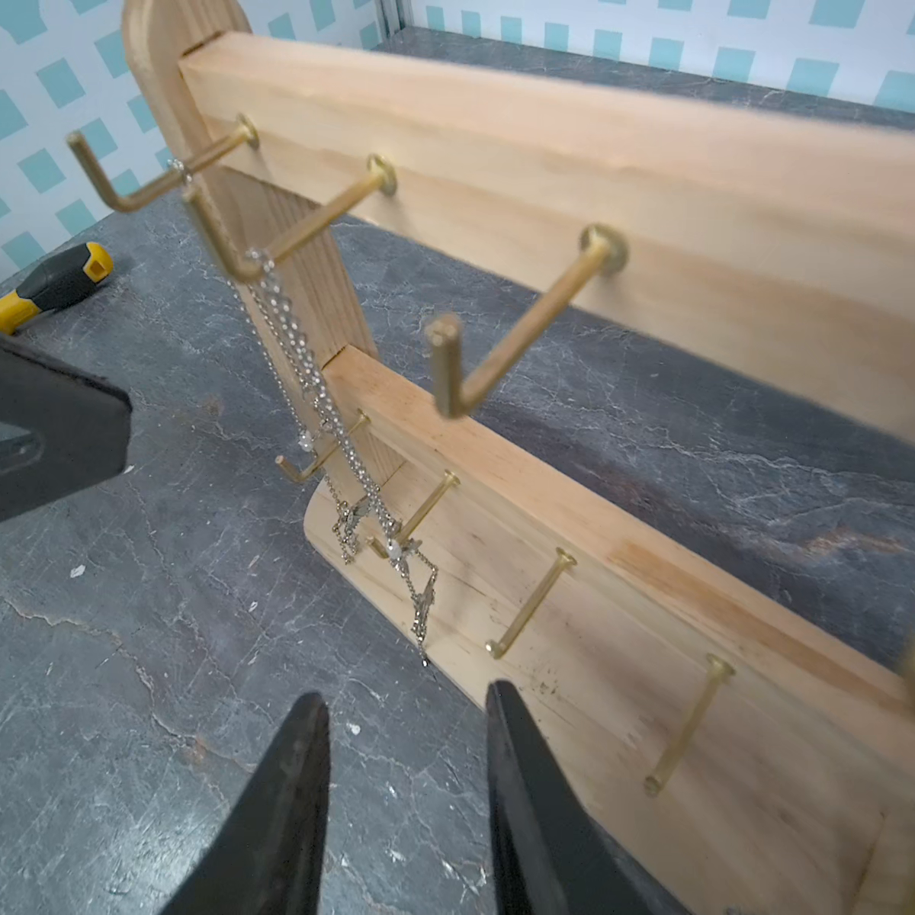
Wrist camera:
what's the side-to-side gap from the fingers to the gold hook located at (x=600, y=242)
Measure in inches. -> 1.0 in to the right
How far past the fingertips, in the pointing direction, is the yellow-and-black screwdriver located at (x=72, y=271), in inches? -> around 13.8 in
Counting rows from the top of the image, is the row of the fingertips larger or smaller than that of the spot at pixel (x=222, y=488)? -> larger
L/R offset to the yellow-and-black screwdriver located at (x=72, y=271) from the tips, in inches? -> 10.4 in to the left
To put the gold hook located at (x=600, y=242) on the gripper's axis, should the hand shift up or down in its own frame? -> up
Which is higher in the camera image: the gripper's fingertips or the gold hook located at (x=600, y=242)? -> the gold hook located at (x=600, y=242)
